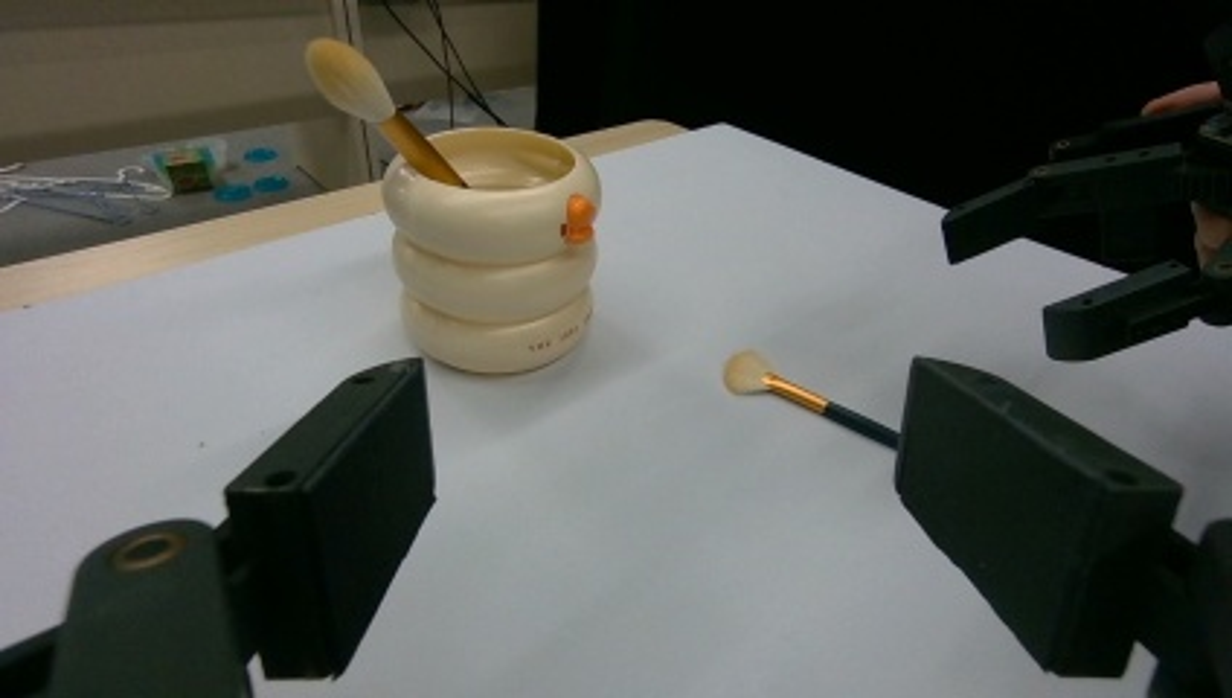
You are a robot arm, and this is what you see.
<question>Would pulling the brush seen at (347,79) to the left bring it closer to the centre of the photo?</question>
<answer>no</answer>
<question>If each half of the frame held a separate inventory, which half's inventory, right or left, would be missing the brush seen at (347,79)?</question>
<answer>right</answer>
